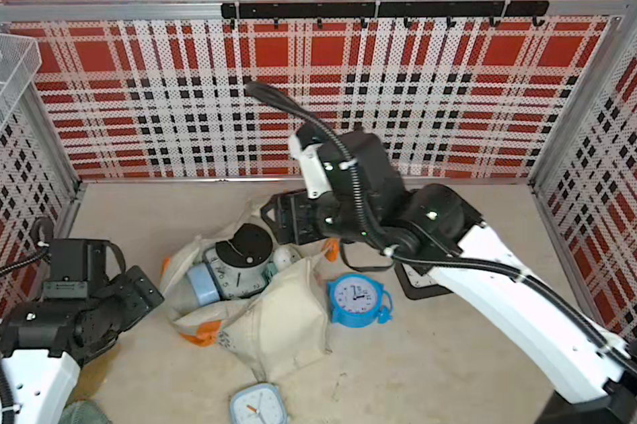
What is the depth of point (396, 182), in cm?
52.0
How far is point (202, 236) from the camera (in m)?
0.851
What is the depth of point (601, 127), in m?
1.035
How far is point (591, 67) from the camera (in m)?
1.016
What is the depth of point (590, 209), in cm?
106.6
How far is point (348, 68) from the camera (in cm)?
104.4
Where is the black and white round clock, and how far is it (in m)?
(246, 250), 0.923 m
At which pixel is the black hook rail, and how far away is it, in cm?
(406, 10), 88.6 cm
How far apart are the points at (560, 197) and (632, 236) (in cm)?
26.7
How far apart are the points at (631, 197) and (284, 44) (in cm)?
73.7
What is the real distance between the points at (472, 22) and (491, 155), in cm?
37.7
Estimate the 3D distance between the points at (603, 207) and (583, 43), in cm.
33.8
